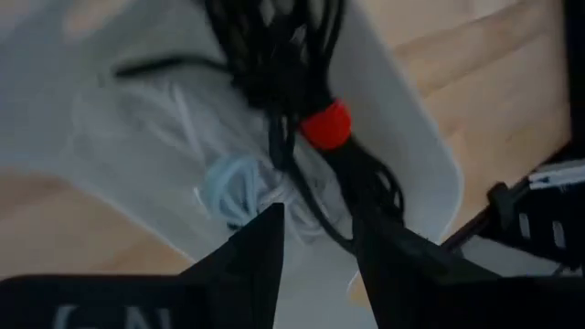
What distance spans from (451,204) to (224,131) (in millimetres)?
144

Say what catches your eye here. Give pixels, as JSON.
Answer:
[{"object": "red tie", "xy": [326, 125]}, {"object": "white coiled cable", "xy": [236, 186]}]

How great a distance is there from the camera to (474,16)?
0.288 m

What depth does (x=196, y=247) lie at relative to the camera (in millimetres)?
190

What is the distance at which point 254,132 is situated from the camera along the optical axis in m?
0.189

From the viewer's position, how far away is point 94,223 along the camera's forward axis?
0.544ft

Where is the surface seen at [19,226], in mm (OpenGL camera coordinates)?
(-143, -31, -153)

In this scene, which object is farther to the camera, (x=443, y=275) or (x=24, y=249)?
(x=24, y=249)

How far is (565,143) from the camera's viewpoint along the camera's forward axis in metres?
0.407

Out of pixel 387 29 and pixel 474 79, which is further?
pixel 474 79

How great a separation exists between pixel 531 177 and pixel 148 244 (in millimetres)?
440

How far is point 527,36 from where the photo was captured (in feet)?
1.094

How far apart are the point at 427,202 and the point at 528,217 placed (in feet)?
1.430

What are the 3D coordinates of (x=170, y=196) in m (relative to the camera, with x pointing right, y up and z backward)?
(-0.075, -0.018, -0.179)

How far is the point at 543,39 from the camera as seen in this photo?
0.349 m

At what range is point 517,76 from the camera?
33.5cm

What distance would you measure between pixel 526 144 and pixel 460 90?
14.9cm

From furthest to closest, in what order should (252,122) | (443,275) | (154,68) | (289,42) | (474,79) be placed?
(474,79), (252,122), (154,68), (289,42), (443,275)
